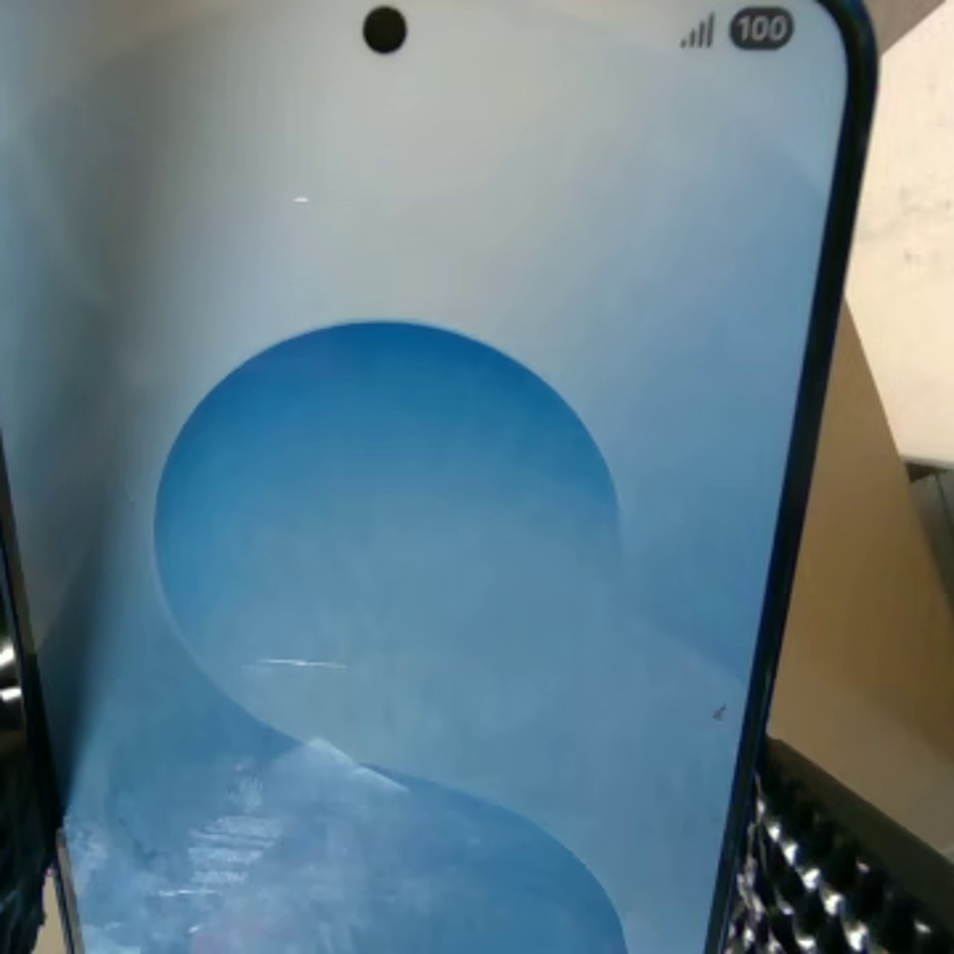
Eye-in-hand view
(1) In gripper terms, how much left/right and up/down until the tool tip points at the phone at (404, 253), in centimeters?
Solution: right 0.1 cm / up 5.7 cm
